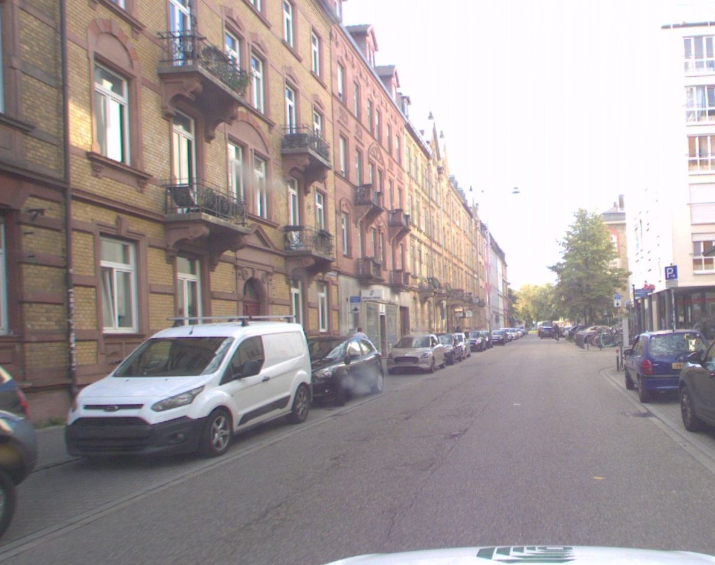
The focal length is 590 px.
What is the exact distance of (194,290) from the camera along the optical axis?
17.7m

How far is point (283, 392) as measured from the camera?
34.0ft

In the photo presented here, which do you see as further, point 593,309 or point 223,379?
point 593,309

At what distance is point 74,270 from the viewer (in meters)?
13.5

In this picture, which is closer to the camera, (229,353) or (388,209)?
(229,353)

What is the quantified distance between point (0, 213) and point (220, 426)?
642 centimetres

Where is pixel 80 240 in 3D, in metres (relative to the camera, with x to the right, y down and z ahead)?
(-5.18, -0.76, 13.66)

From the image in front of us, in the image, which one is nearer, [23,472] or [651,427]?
[23,472]

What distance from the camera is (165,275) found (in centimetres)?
1600

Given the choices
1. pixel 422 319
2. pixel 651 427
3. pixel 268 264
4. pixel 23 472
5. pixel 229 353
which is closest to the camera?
pixel 23 472

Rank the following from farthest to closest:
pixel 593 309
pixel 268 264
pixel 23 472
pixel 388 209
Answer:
pixel 593 309, pixel 388 209, pixel 268 264, pixel 23 472

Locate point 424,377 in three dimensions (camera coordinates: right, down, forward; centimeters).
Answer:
(245, 327, 2040)

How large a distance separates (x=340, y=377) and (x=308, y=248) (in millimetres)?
11764

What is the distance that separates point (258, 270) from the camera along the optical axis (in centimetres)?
2032

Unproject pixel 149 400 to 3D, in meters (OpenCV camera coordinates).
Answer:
(-2.38, 1.45, 8.01)

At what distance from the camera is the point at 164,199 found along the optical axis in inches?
629

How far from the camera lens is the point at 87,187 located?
14.0 metres

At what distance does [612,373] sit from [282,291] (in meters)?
11.6

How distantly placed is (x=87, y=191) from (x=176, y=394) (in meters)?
7.18

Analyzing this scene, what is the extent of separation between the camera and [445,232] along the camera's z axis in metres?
55.3

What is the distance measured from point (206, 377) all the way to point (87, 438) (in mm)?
1434

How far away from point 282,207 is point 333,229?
4836mm

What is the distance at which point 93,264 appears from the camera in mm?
13848
